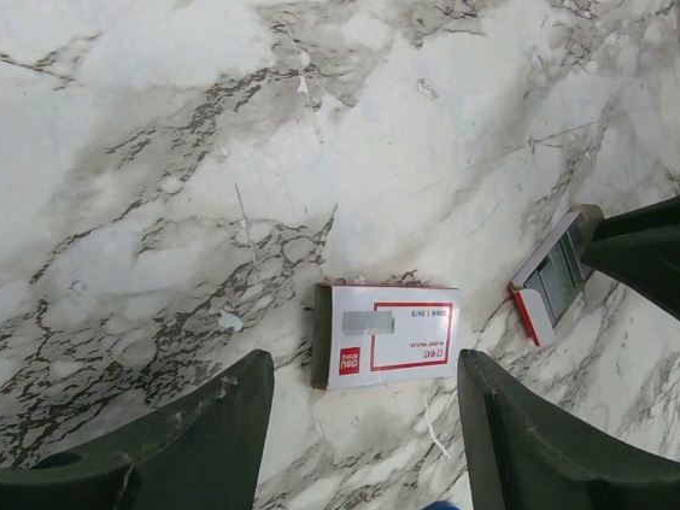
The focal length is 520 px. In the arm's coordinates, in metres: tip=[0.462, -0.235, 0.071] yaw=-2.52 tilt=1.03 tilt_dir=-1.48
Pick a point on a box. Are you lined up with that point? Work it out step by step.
Box: at (386, 328)
Where the gripper would land, going straight down: (280, 343)
Gap right in the picture: about 0.041 m
Gap up in the picture: about 0.004 m
Picture right, in the arm's axes = (cos(yaw), sin(yaw)) = (cos(-2.52), sin(-2.52)) = (-0.813, -0.582)
Picture up, in the arm's axes = (-sin(yaw), cos(yaw)) = (0.582, -0.813)
Move = gap right * picture right + gap up * picture up = 0.041 * (-0.813, -0.582) + 0.004 * (0.582, -0.813) = (-0.031, -0.027) m
Target = tip + move = (0.462, -0.235) + (-0.031, -0.027) = (0.431, -0.262) m
Distance to move = sqrt((-0.031)^2 + (-0.027)^2) = 0.041 m
Lined up (within 0.02 m)? 0.041 >= 0.02, so no
